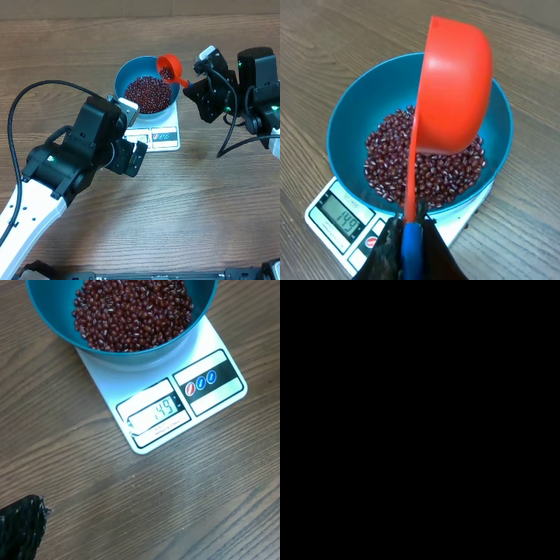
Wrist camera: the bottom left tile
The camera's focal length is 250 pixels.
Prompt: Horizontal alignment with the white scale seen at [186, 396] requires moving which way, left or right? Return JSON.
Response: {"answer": "right"}

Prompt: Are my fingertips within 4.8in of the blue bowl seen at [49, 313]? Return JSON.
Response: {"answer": false}

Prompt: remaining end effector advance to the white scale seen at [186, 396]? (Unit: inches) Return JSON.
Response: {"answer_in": 7.9}

